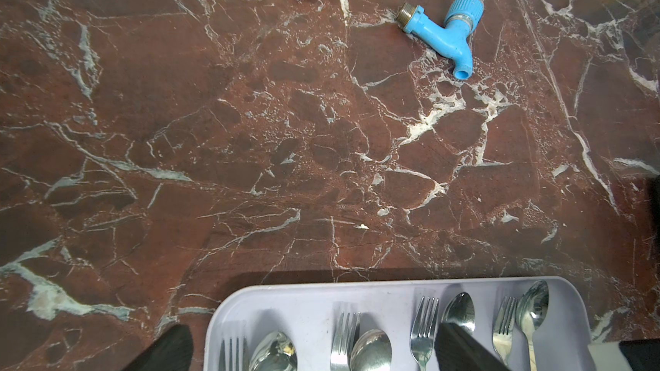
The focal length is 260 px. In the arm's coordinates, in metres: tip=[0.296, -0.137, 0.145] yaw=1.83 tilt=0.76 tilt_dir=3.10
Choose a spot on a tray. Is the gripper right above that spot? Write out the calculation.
Tray: pixel (297, 309)
Where the gripper would land: (272, 293)
Gap right in the image: about 0.022 m
Gap up in the image: about -0.014 m
Image right, in the arm's axes = (cos(yaw), sin(yaw)) = (cos(1.83), sin(1.83)) = (-0.256, 0.967)
Image up, in the arm's axes = (-sin(yaw), cos(yaw)) = (-0.967, -0.256)
Move = gap right * image right + gap up * image up = 0.022 * (-0.256, 0.967) + (-0.014) * (-0.967, -0.256) = (0.008, 0.025) m
Target = tip + move = (0.296, -0.137) + (0.008, 0.025) = (0.304, -0.112) m
Length of the move = sqrt(0.008^2 + 0.025^2) = 0.026 m
Lined up (within 0.02 m)? 0.026 >= 0.02, so no
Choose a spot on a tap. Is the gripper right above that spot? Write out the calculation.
Tap: pixel (445, 38)
Where the gripper would land: (272, 293)
Gap right in the image: about 0.189 m
Gap up in the image: about 0.257 m
Image right, in the arm's axes = (cos(yaw), sin(yaw)) = (cos(1.83), sin(1.83)) = (-0.256, 0.967)
Image up, in the arm's axes = (-sin(yaw), cos(yaw)) = (-0.967, -0.256)
Move = gap right * image right + gap up * image up = 0.189 * (-0.256, 0.967) + 0.257 * (-0.967, -0.256) = (-0.297, 0.117) m
Target = tip + move = (0.296, -0.137) + (-0.297, 0.117) = (-0.001, -0.020) m
Length of the move = sqrt((-0.297)^2 + 0.117^2) = 0.319 m
Lined up (within 0.02 m)? 0.319 >= 0.02, so no
